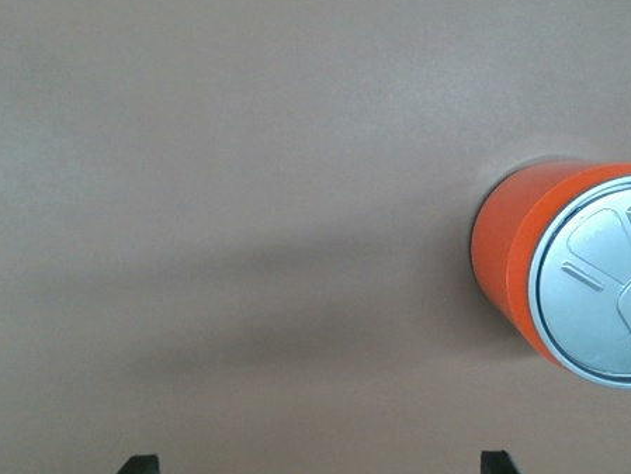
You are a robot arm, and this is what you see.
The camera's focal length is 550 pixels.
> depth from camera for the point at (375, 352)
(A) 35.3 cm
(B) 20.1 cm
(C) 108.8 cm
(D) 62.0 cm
D
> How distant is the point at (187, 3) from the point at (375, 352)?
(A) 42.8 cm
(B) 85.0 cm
A
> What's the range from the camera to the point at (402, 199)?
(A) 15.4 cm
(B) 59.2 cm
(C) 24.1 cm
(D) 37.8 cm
B
